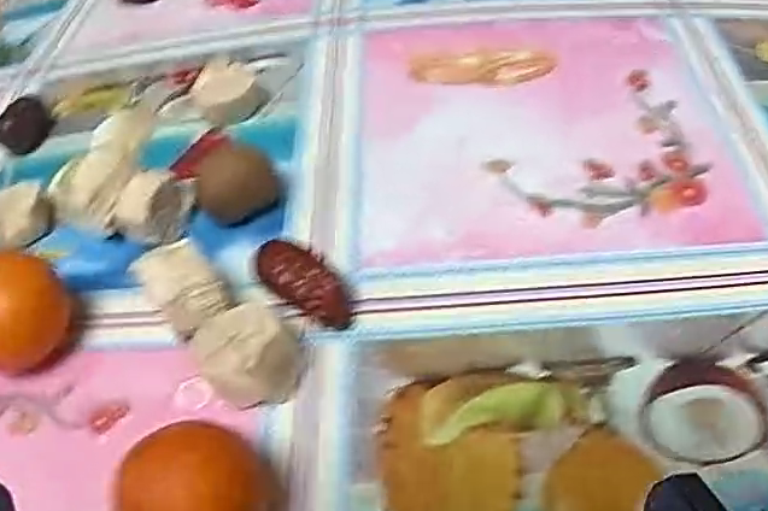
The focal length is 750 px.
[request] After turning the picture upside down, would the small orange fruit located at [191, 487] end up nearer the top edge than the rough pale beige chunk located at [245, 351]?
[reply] yes
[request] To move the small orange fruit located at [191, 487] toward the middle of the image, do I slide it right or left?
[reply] right
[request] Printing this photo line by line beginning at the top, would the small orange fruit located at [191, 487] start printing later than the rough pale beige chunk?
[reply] yes
